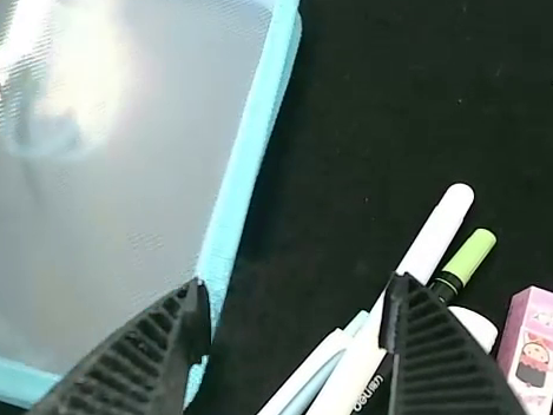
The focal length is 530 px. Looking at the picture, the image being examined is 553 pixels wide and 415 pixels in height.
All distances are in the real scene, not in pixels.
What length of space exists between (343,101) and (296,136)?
0.03m

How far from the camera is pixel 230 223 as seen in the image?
0.694 ft

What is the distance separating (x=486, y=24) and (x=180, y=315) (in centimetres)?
22.8

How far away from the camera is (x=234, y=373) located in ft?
0.65

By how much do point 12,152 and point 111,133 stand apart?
0.149 feet

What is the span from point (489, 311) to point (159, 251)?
0.454 ft

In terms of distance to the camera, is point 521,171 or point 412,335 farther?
point 521,171

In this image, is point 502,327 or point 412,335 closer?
point 412,335

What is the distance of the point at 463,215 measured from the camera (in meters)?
0.22

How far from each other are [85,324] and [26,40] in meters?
0.15

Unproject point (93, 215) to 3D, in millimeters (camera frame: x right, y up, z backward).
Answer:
(-81, -3, -233)

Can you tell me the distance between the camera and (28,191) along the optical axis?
0.24 metres

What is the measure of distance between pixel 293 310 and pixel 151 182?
3.46 inches

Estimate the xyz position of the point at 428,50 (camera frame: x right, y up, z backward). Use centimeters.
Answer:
(7.4, 7.6, -26.4)

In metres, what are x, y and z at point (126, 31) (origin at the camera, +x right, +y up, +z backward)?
(-0.076, 0.089, -0.272)

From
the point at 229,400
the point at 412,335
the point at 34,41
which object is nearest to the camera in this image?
the point at 412,335

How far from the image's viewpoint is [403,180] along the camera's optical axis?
0.768 ft

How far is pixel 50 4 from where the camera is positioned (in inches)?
10.96

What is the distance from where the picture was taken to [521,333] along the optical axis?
0.638 ft

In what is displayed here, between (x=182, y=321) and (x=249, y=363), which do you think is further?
(x=249, y=363)

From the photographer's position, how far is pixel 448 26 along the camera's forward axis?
0.27m

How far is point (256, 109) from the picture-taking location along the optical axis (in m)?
0.23

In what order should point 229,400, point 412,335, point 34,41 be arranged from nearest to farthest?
point 412,335
point 229,400
point 34,41
